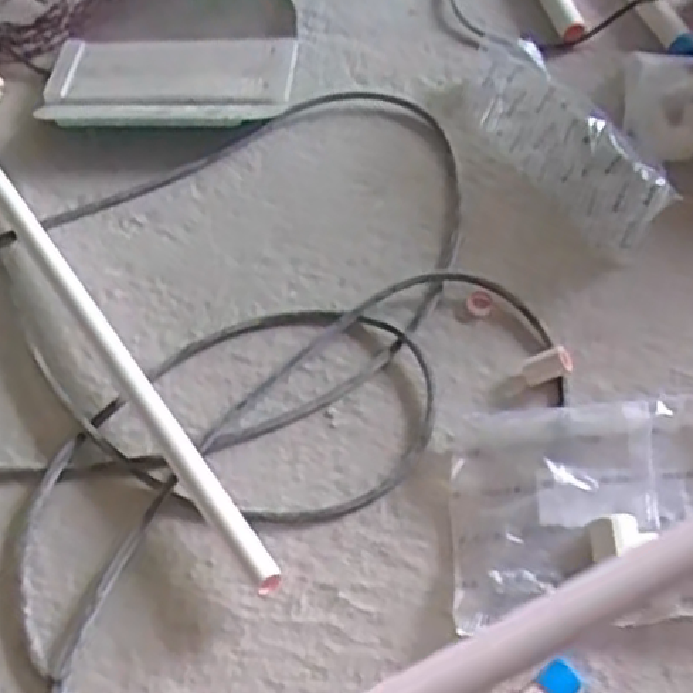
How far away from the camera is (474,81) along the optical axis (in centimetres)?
84.2

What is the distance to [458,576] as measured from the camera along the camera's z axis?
60.8 cm

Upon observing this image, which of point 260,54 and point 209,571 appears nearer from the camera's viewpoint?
point 209,571

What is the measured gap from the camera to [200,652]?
0.604m

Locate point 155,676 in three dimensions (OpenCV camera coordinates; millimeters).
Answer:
(-121, 209, 599)

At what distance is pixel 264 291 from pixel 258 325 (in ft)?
0.113

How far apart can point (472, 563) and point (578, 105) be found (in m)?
0.403

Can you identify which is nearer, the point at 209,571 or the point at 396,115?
the point at 209,571

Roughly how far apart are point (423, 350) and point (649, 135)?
0.283 meters

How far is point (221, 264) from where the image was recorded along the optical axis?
0.780 meters

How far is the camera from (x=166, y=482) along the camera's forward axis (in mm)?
663

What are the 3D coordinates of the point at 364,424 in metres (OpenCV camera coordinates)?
(0.014, 0.057, 0.680)

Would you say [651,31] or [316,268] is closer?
[316,268]

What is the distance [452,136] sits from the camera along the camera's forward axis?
82.3cm

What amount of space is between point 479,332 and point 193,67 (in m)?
0.389

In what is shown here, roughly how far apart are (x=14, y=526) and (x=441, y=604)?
0.995 ft

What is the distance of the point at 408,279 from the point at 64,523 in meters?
0.316

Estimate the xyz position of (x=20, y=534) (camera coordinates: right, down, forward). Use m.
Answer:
(-0.227, 0.131, 0.659)

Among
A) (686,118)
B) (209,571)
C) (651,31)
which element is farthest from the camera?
(651,31)

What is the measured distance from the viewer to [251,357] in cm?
72.5

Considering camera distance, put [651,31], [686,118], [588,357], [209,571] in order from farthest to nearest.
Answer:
[651,31] > [686,118] > [588,357] > [209,571]

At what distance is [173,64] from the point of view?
2.895ft

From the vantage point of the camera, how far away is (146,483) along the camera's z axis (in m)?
0.666
